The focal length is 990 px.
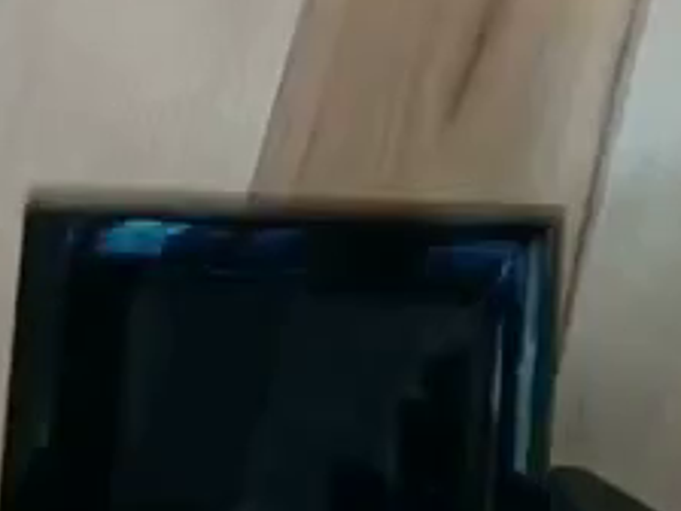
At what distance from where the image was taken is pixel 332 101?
0.413ft

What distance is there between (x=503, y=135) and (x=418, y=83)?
0.013m

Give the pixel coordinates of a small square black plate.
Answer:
(177, 399)

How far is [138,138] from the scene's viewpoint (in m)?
0.129

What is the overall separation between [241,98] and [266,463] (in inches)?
1.83

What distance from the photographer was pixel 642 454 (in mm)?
111

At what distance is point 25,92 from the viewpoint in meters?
0.133

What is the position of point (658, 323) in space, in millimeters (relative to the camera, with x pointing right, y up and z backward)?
(37, -8, -114)

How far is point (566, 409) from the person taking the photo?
0.371 feet

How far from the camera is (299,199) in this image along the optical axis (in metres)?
0.124

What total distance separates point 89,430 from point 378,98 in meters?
0.053

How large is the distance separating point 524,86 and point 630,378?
38 mm

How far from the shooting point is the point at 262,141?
126 mm

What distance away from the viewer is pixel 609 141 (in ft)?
0.391

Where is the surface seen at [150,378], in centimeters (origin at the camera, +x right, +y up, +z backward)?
(-2.2, -1.4, -11.5)
